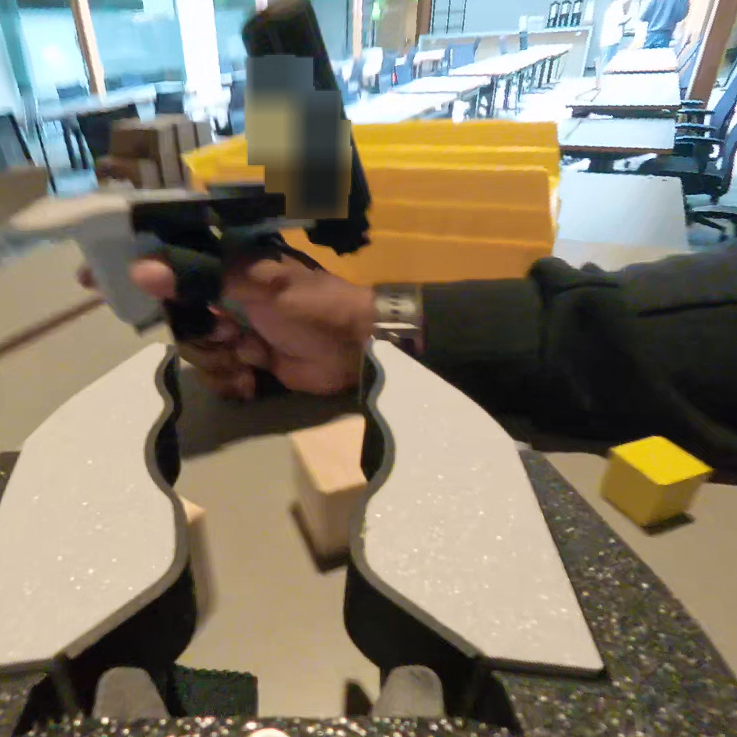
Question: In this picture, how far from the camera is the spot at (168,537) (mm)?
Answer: approximately 72 millimetres

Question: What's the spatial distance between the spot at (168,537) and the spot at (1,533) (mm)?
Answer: approximately 24 millimetres

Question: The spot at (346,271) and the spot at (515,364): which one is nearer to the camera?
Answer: the spot at (515,364)

